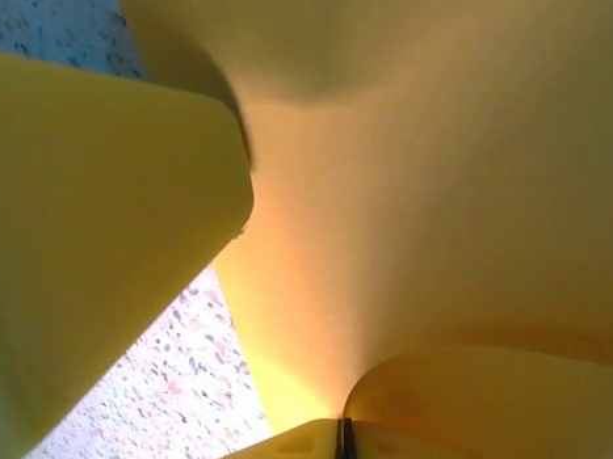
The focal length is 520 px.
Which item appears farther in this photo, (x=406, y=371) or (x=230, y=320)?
(x=230, y=320)

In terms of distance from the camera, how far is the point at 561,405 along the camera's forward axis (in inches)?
2.75

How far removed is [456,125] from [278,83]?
0.028 meters

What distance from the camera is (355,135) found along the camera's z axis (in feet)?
0.239

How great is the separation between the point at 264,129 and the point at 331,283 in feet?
0.091

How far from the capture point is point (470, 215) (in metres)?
0.067

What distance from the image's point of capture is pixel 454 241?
70mm

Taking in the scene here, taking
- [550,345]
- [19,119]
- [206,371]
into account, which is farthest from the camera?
[206,371]

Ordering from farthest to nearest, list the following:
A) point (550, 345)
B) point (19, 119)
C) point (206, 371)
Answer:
point (206, 371) > point (550, 345) > point (19, 119)

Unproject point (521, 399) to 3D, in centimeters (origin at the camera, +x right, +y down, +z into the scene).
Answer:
(3.2, 2.5, 7.3)

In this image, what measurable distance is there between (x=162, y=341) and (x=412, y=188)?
89 mm

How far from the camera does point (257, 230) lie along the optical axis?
9.4cm

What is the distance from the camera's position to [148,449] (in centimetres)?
17.1

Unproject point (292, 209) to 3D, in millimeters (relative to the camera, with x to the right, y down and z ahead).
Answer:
(-2, -3, 86)

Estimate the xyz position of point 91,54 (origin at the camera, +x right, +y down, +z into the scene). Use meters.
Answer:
(-0.041, -0.033, 0.102)

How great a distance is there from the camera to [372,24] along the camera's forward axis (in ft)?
0.212

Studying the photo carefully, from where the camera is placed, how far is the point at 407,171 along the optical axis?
0.230ft

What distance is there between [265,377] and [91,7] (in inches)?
3.14

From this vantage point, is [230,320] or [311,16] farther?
[230,320]

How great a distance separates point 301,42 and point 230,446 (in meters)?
0.107

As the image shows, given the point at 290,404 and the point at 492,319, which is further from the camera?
the point at 290,404

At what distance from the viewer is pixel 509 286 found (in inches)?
2.65

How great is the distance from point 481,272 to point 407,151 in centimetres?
1.9
